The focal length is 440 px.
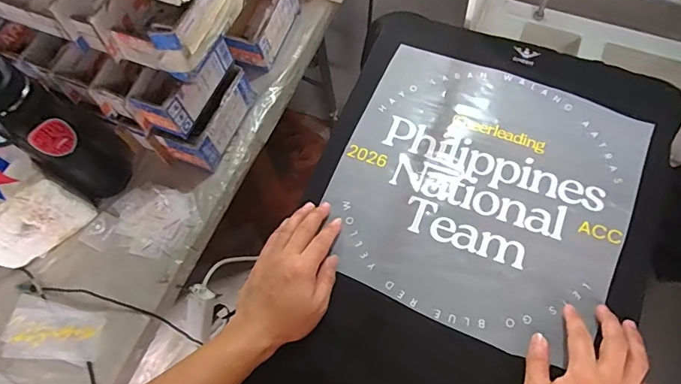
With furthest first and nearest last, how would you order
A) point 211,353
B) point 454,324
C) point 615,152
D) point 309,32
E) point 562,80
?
1. point 309,32
2. point 562,80
3. point 615,152
4. point 454,324
5. point 211,353

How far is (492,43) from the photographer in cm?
63.4

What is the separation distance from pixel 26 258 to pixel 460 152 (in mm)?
656

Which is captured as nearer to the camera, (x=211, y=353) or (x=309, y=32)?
(x=211, y=353)

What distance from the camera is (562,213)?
1.665 ft

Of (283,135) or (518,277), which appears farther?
(283,135)

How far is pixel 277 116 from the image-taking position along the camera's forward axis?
32.18 inches

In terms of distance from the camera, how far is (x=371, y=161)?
0.564 metres

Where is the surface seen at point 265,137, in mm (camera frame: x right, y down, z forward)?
(-131, -96, 796)

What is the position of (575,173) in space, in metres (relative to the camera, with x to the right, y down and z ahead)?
(0.288, -0.022, 0.526)

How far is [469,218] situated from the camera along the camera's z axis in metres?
0.518

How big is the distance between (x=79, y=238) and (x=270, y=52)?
435mm

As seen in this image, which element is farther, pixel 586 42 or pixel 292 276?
pixel 586 42

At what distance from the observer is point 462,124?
57.3cm

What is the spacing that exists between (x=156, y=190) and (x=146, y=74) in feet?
0.590

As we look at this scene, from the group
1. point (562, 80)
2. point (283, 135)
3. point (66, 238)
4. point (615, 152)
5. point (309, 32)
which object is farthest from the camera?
point (283, 135)

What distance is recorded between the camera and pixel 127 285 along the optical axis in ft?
2.202

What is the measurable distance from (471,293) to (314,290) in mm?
176

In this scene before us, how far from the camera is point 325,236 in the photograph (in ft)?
1.663

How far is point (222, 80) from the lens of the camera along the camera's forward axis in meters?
0.709

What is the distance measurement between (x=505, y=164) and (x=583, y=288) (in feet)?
0.556

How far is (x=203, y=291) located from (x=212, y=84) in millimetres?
335

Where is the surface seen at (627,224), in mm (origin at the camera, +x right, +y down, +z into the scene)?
(333, 38, 492)
